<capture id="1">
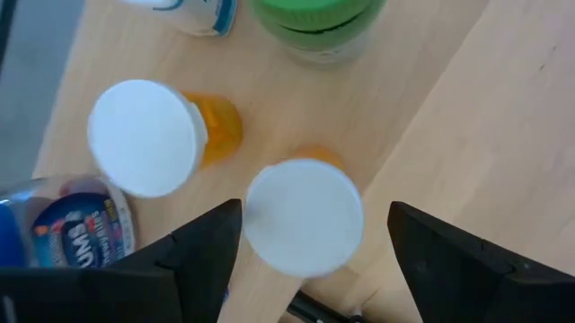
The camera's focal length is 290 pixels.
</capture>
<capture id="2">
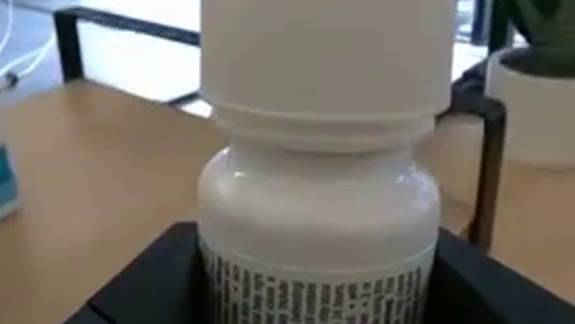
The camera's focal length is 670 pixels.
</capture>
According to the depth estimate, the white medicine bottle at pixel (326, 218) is nine centimetres from the camera.
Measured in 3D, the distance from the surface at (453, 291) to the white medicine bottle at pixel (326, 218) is two centimetres.
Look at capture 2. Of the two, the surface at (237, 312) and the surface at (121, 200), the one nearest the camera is the surface at (237, 312).
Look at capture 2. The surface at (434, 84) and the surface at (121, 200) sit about fifteen centimetres from each other.
